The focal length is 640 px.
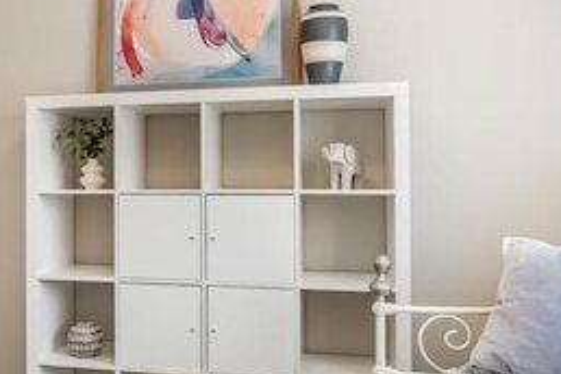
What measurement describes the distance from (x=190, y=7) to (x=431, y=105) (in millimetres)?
1109

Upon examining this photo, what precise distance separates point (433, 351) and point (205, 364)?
0.99 metres

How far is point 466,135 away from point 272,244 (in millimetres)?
952

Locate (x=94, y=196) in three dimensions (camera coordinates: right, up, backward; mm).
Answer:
(-887, -47, -2933)

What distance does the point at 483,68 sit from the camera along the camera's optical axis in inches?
113

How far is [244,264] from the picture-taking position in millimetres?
2505

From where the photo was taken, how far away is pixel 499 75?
113 inches

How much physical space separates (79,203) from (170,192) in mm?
674

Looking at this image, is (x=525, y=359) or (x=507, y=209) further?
(x=507, y=209)

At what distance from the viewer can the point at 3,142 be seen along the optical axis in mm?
2924

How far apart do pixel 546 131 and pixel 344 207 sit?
83 cm

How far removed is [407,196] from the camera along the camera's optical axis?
2.50 meters

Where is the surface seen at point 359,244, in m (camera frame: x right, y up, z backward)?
(0.31, -0.24, -2.87)

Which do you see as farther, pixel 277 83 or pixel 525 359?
pixel 277 83

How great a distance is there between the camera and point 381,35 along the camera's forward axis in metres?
2.87

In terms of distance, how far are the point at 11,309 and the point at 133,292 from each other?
33.3 inches

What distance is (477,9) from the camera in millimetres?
2863

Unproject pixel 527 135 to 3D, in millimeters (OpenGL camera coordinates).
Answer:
(945, 205, -2859)

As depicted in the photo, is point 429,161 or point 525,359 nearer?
point 525,359

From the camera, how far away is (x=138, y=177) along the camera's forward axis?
109 inches

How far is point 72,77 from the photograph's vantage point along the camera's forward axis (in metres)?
2.91
